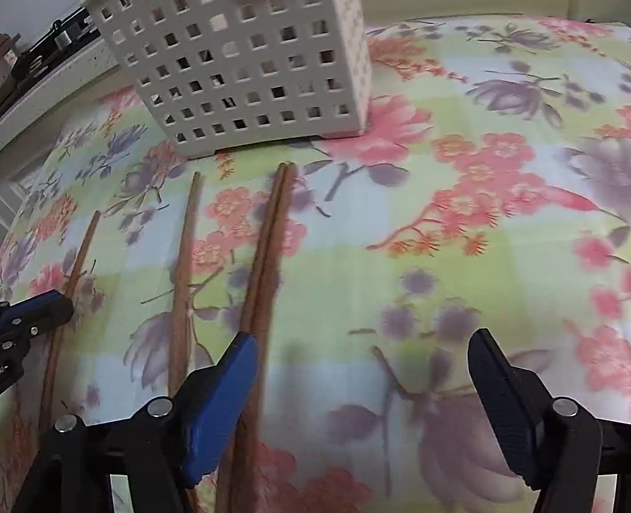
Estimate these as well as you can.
distance camera point <493, 66>
(Unit: m)
Answer: 0.222 m
Find the distance between point <159, 70> and the camera. (Unit: m)
Answer: 0.182 m
Point <269, 369>: how much farther than point <449, 482>, in m?
Answer: 0.045 m
checking depth order, point <602, 339> or point <137, 205> nearer the camera?
Answer: point <602, 339>
Depth of point <549, 101> from the viewer, in m?
Answer: 0.188 m
Checking: how far is point <493, 66> from point <549, 101>, in m?
Answer: 0.058 m
Distance between point <159, 70> and point <269, 369> please
(Unit: m)
Answer: 0.183 m
